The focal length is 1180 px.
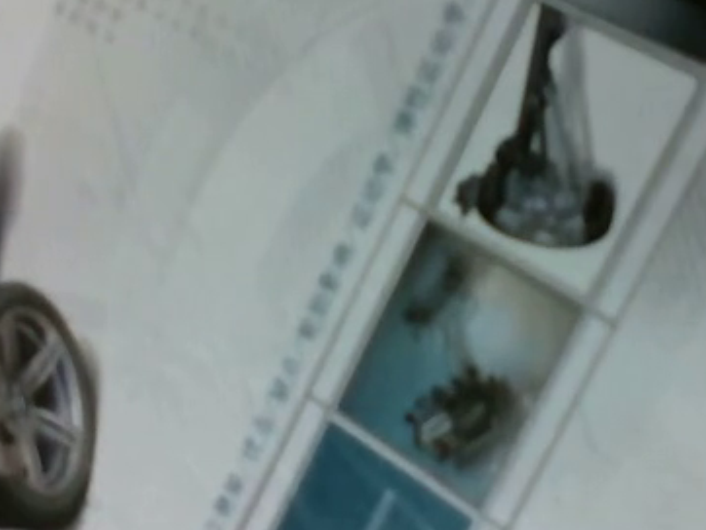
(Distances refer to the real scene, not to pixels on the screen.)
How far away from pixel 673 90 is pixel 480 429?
0.148ft

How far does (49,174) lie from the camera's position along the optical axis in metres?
0.17

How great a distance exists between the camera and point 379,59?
147mm

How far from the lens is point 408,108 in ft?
0.47

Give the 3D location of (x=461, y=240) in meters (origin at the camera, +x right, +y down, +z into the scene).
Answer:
(0.013, -0.003, 0.140)

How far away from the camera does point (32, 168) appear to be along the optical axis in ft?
0.55

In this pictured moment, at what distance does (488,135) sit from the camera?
138 millimetres

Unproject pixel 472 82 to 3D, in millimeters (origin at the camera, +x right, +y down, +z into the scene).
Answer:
(14, -21, 139)

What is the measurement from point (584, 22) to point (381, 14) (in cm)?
2.7

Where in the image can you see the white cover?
[387,285]

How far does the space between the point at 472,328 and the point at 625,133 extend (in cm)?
2.9

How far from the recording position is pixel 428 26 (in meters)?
0.14

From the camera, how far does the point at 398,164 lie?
0.14 metres

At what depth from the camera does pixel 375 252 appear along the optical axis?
0.14 metres
